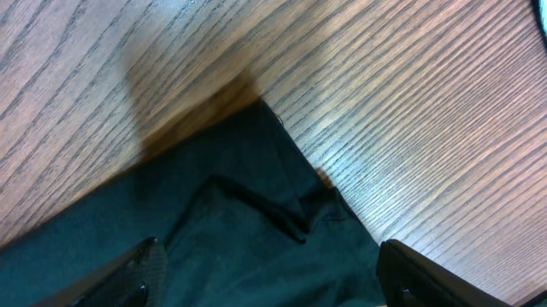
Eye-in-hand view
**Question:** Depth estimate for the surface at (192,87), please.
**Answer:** Approximately 13.7cm

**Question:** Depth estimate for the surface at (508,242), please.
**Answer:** Approximately 22.9cm

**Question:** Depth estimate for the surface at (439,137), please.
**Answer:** Approximately 17.4cm

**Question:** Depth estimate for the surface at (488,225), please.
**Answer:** Approximately 21.6cm

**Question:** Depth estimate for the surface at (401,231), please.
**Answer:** Approximately 20.3cm

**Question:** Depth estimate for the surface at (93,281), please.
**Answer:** Approximately 6.2cm

